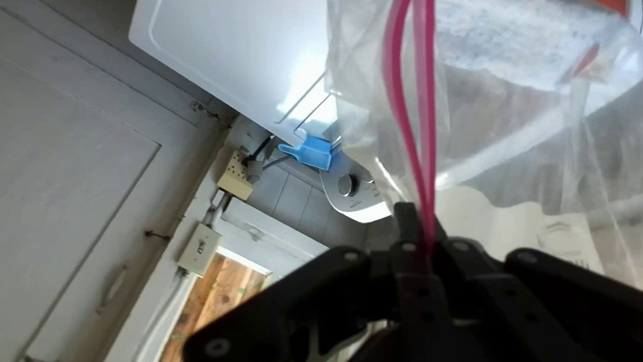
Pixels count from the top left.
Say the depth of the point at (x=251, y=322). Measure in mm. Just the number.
93

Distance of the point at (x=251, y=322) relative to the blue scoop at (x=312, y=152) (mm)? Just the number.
851

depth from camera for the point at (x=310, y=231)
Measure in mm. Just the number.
1157

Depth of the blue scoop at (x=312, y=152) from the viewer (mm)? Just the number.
938

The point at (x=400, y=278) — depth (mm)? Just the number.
102

